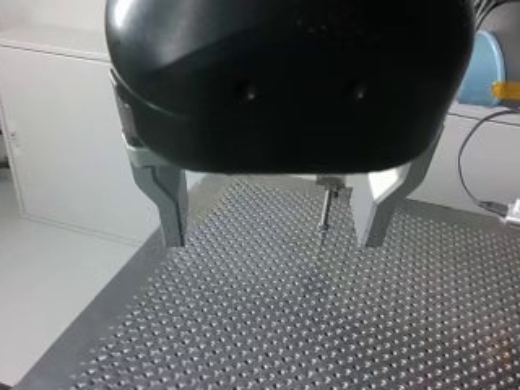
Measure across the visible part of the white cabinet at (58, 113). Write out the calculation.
Actual size: about 75.8 cm
Opposite edges: (33, 28), (95, 233)
Apparent size = sqrt((95 - 33)^2 + (233 - 28)^2) = 214 px
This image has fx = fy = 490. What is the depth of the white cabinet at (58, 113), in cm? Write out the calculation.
Distance = focal length * actual size / apparent size = 490 * 75.8 / 214 = 173.6 cm
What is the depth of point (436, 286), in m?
0.713
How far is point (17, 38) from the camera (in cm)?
161.7
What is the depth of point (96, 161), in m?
1.736
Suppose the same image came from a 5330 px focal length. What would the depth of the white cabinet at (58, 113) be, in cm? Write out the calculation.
Distance = focal length * actual size / apparent size = 5330 * 75.8 / 214 = 1887.9 cm
